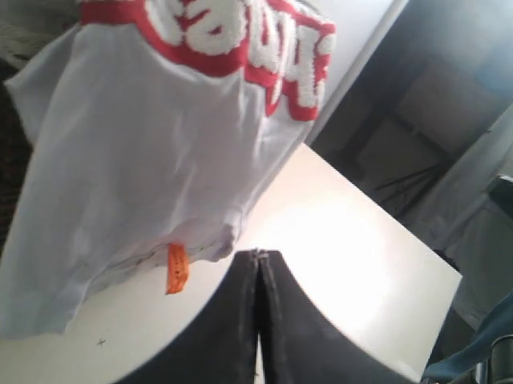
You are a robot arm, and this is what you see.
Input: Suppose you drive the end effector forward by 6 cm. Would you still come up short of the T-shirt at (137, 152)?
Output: Yes.
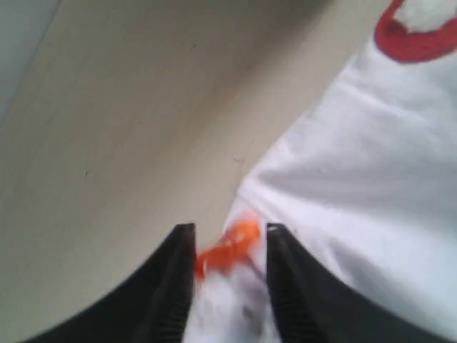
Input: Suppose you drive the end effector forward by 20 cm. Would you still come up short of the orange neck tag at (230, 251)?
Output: No.
